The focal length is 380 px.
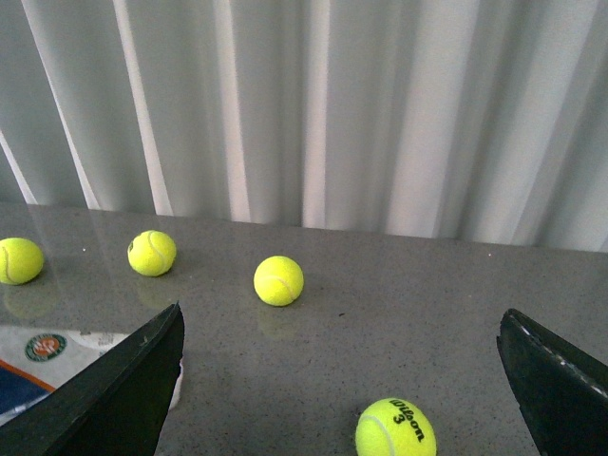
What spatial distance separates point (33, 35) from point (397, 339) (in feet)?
2.350

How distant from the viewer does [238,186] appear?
2.324ft

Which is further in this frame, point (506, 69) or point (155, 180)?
point (155, 180)

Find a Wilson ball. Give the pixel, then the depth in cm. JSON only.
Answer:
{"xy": [395, 430], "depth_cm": 30.1}

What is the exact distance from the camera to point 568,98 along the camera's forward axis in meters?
0.550

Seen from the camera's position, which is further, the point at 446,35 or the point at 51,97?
the point at 51,97

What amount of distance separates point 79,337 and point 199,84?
0.433 metres

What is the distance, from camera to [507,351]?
95mm

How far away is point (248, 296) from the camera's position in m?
0.545

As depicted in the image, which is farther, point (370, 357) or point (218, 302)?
point (218, 302)

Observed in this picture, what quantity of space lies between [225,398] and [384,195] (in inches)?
17.69

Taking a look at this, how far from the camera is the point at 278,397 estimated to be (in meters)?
0.402

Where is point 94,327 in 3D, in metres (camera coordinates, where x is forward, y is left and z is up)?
(0.486, 0.272, -0.123)

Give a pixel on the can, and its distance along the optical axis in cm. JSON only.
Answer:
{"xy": [44, 352], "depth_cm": 44.7}

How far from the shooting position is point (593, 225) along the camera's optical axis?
653 mm

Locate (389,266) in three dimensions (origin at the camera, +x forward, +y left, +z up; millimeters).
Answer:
(622, -139, -56)

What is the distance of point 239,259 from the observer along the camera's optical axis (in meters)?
0.629

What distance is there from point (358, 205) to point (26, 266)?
1.777 ft

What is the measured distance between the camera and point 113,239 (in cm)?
67.1
